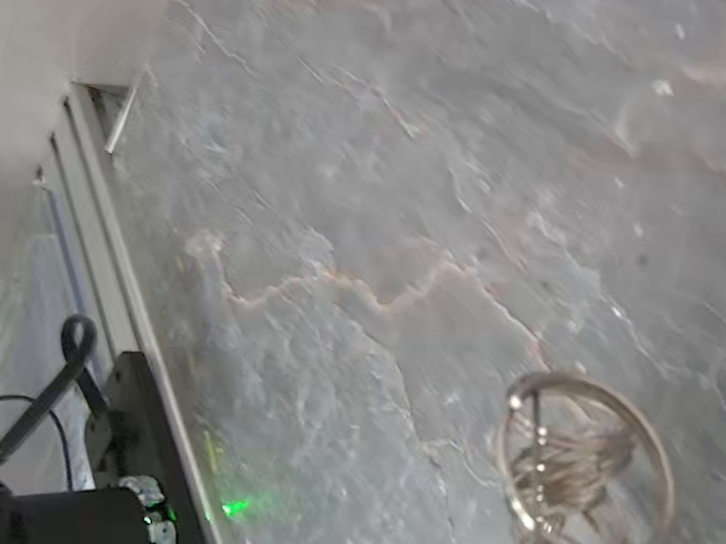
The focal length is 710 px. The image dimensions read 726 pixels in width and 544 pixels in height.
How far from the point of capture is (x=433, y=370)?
0.24 m

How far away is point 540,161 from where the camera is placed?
215 mm

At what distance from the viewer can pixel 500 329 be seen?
0.724 feet

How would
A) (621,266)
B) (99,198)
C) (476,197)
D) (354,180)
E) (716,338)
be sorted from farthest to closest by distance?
1. (99,198)
2. (354,180)
3. (476,197)
4. (621,266)
5. (716,338)

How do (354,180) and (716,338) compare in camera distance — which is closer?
(716,338)

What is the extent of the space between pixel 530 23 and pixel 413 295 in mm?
95

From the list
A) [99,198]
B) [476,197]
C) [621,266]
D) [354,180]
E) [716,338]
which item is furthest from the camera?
[99,198]

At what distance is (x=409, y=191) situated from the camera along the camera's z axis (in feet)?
0.86

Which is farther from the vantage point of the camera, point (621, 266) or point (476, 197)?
point (476, 197)

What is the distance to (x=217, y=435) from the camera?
1.162ft

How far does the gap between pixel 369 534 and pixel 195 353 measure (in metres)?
0.15

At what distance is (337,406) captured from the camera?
0.28 m

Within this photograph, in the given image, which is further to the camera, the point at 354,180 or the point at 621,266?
the point at 354,180

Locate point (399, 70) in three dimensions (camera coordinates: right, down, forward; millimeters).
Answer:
(16, -71, 275)

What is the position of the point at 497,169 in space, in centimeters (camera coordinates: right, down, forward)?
(4.5, -3.1, 23.0)

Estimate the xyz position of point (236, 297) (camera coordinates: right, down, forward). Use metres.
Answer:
(-0.054, 0.012, 0.353)

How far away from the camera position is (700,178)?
0.17 meters

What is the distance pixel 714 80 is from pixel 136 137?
363 millimetres

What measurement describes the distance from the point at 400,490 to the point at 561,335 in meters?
0.09

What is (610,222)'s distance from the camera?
7.55 inches

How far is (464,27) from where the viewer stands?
25.0 cm

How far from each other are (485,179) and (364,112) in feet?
0.24

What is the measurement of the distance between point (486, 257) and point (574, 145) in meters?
0.05
